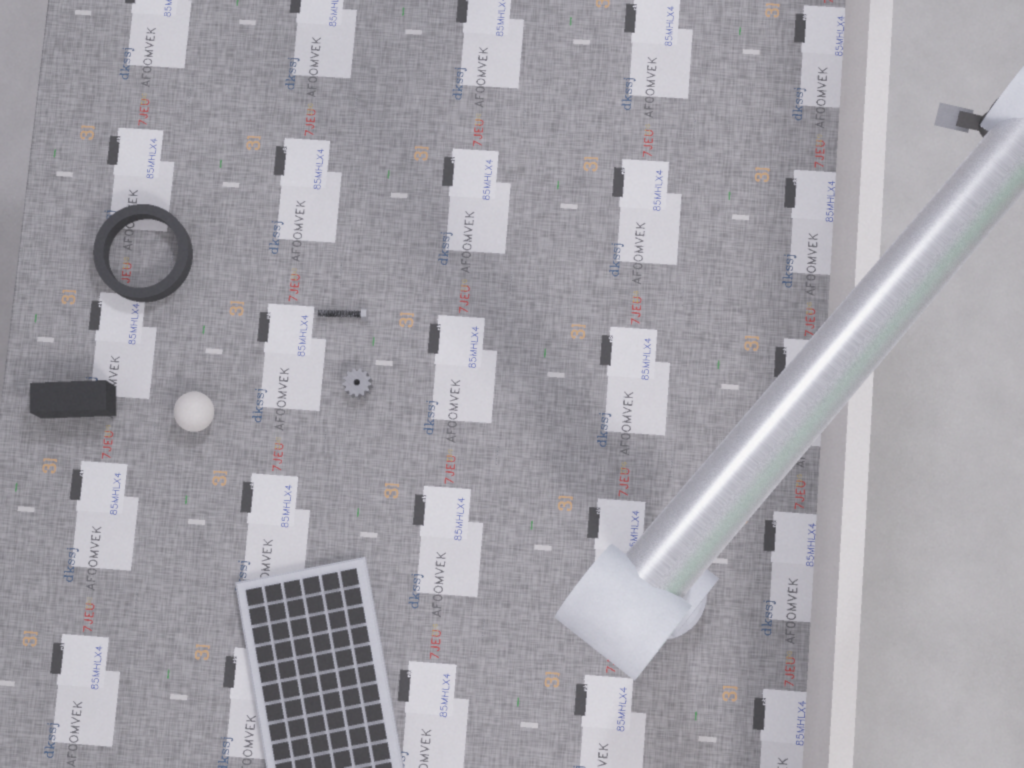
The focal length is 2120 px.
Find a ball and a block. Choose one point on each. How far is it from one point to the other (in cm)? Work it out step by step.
Ball: pixel (194, 411), depth: about 208.3 cm
Block: pixel (73, 399), depth: about 208.7 cm
Offset in the image plane: about 12.0 cm
Depth offset = 208.7 - 208.3 = 0.4 cm
Total distance = sqrt(offset in the image plane^2 + depth offset^2) = sqrt(12.0^2 + 0.4^2) = 12.0 cm
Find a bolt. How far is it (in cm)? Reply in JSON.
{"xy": [345, 313], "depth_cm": 212.1}
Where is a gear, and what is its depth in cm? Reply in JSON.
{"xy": [361, 387], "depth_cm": 209.8}
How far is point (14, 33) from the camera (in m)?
2.85
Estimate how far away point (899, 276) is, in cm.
156.2
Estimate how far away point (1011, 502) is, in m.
2.68
